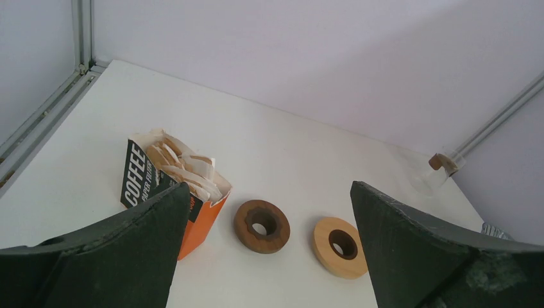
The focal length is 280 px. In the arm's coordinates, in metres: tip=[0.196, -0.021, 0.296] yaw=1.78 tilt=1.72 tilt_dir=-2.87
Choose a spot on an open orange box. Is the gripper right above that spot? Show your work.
Open orange box: pixel (202, 224)
Spot straight below the gripper: below the image
Offset right in the image ≈ -0.012 m
Offset up in the image ≈ 0.113 m
Image right, in the arm's axes = (cos(yaw), sin(yaw)) = (cos(1.78), sin(1.78)) = (-0.208, 0.978)
Image up, in the arm's axes = (-sin(yaw), cos(yaw)) = (-0.978, -0.208)
Move = offset right * image right + offset up * image up = -0.012 * (-0.208, 0.978) + 0.113 * (-0.978, -0.208) = (-0.108, -0.035) m
New position = tip + move = (0.196, -0.021) + (-0.108, -0.035) = (0.088, -0.056) m
Distance to move = sqrt((-0.108)^2 + (-0.035)^2) = 0.114 m
Lined up (within 0.02 m)? 0.114 >= 0.02, so no
